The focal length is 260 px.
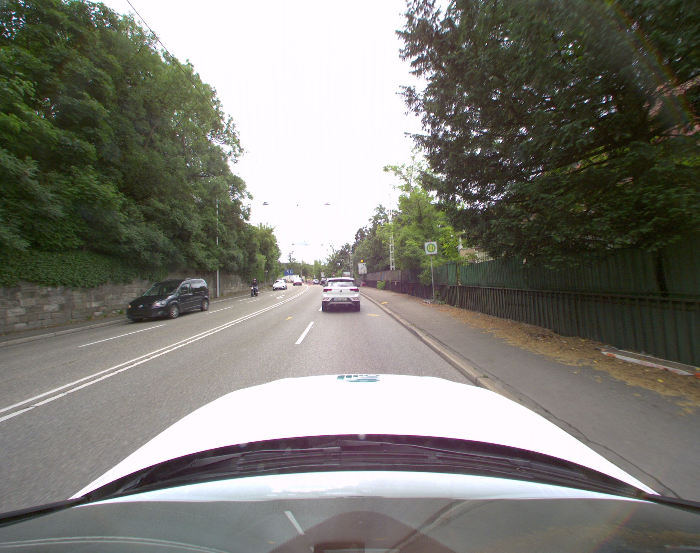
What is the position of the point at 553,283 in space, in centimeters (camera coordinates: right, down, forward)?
(441, 19, 581)

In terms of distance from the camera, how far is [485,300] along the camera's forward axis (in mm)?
8531

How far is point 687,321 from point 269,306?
583 inches

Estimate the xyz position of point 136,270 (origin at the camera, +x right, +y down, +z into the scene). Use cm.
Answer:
(-1203, -23, 1441)

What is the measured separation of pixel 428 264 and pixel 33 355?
13.7m

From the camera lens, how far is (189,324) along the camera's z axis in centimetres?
945

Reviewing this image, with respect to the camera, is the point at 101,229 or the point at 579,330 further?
the point at 101,229

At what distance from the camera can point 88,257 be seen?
38.3 ft

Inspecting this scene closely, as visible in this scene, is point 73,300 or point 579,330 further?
point 73,300

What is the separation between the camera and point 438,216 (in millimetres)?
10017

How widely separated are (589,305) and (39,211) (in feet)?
52.4

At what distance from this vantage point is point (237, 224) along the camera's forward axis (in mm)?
26838

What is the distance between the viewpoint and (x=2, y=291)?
8.83 meters

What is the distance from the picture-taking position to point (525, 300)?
6692 millimetres

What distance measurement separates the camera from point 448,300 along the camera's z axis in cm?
1161

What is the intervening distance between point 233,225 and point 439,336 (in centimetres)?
2504

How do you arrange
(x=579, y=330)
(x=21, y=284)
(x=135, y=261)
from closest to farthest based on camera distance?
(x=579, y=330) → (x=21, y=284) → (x=135, y=261)

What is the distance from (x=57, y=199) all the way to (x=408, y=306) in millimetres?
14326

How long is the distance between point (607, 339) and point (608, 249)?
1.56m

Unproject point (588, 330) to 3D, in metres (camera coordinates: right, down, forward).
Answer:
(4.41, 1.04, 4.95)

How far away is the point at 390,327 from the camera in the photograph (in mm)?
7924

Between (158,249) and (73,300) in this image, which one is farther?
(158,249)

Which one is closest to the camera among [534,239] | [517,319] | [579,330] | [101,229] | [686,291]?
[686,291]
